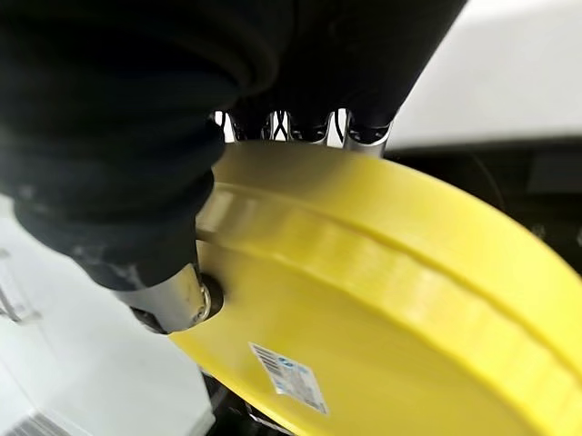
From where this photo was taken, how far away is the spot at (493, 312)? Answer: Approximately 6.6 centimetres.
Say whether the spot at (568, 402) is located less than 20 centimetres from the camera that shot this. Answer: yes
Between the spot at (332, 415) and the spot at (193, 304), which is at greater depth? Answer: The spot at (332, 415) is more distant.
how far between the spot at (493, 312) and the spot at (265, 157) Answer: Around 7.2 centimetres, point to point.
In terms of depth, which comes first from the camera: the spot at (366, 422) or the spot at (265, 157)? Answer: The spot at (265, 157), it seems.
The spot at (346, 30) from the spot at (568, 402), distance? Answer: Close to 10.6 centimetres.
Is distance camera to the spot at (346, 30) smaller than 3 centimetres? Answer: no
